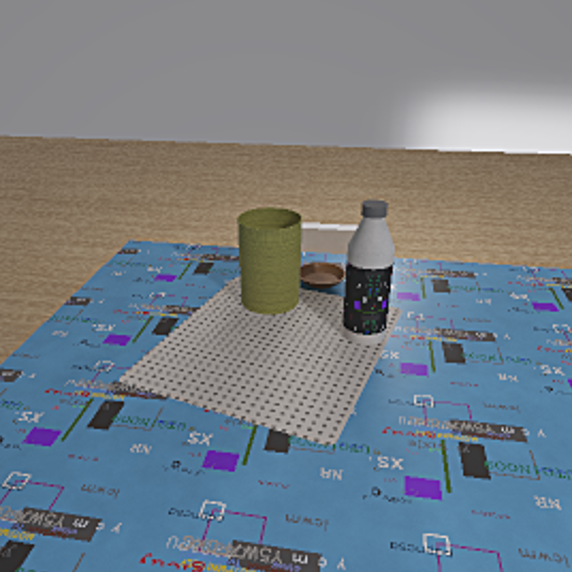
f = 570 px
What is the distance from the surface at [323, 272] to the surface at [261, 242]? 192 mm
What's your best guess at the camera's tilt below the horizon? 27 deg
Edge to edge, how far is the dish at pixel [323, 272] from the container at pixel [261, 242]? 19 mm
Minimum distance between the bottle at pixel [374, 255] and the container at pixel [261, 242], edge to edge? 81 mm
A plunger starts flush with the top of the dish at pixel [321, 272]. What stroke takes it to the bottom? 12 mm
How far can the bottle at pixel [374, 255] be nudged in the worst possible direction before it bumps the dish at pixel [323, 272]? 92 mm
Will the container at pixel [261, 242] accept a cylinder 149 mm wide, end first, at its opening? no
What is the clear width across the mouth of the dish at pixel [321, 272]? 72 mm
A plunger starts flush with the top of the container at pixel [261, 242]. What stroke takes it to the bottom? 124 mm
